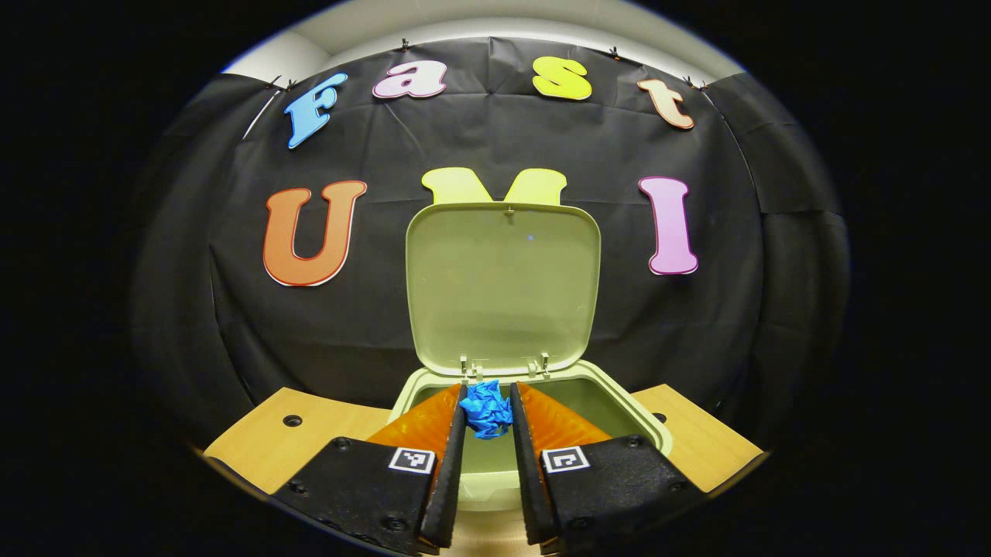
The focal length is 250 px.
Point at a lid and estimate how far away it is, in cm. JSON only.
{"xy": [500, 256], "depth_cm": 21.6}
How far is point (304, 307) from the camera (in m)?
0.452
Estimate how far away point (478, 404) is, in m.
0.119
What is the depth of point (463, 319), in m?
0.227
